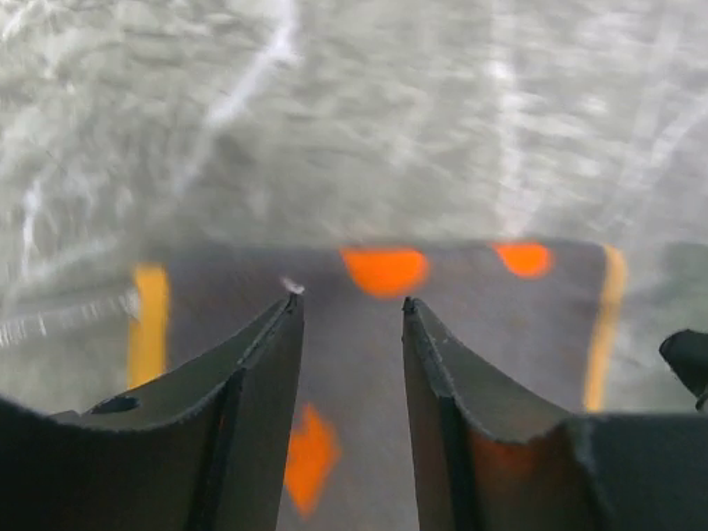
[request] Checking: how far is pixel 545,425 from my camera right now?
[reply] 6.6 cm.
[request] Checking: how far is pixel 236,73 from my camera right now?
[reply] 18.6 cm.
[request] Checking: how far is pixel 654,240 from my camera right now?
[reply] 34.8 cm.
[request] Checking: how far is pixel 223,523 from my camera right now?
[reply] 7.8 cm.
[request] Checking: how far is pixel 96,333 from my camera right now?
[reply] 17.7 cm.
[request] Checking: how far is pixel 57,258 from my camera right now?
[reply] 16.7 cm.
